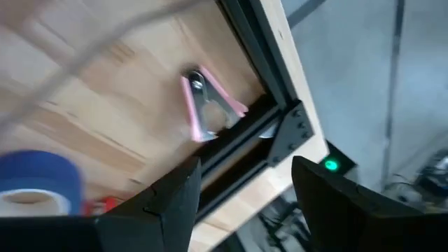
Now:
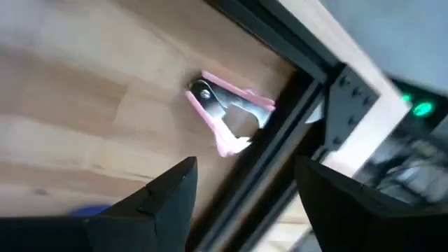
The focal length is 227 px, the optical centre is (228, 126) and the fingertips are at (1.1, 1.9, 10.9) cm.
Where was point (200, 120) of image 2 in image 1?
[182, 104]
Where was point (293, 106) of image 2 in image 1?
[255, 119]
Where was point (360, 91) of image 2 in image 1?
[303, 125]
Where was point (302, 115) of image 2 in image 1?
[259, 130]
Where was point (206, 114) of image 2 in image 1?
[192, 102]
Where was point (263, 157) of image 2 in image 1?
[220, 153]
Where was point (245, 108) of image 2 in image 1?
[222, 108]
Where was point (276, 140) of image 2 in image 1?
[234, 143]
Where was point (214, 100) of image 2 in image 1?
[200, 92]
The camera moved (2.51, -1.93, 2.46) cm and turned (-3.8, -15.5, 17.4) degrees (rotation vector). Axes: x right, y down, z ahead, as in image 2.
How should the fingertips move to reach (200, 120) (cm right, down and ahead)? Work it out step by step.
In image 1: (182, 104)
Lens distortion: small
With the camera's turn undone = (182, 104) rotated by (3.8, 15.5, -17.4) degrees = (236, 95)
Parallax in x = 236 - 200 = 36 px
Pixels from centre = 236 - 228 = 8 px
Depth = (focal length × move right - pixels from centre × move ahead) / parallax = (227 × 2.51 - 8 × 2.46) / 36 = (569.77 - 19.68) / 36 = 550.09 / 36 = 15.3 cm
Right of the camera = (x - centre x) × depth / focal length = (200 - 228) × 15.3 / 227 = -1.9 cm
Down from the camera = (y - centre y) × depth / focal length = (120 - 126) × 15.3 / 227 = -0.4 cm
From the fingertips = (right, down, depth) - fingertips = (-1.9, -0.4, 15.3) - (1.1, 1.9, 10.9) = (-3.0, -2.3, 4.4) cm
Would closing now pinch that exact spot? no
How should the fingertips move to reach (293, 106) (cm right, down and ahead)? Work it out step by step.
In image 1: (255, 119)
Lens distortion: small
With the camera's turn undone = (255, 119) rotated by (3.8, 15.5, -17.4) degrees = (314, 85)
Parallax in x = 314 - 293 = 21 px
Pixels from centre = 314 - 228 = 86 px
Depth = (focal length × move right - pixels from centre × move ahead) / parallax = (227 × 2.51 - 86 × 2.46) / 21 = (569.77 - 211.56) / 21 = 358.21 / 21 = 17.1 cm
Right of the camera = (x - centre x) × depth / focal length = (293 - 228) × 17.1 / 227 = 4.9 cm
Down from the camera = (y - centre y) × depth / focal length = (106 - 126) × 17.1 / 227 = -1.5 cm
From the fingertips = (right, down, depth) - fingertips = (4.9, -1.5, 17.1) - (1.1, 1.9, 10.9) = (3.8, -3.4, 6.2) cm
Would closing now pinch that exact spot? no
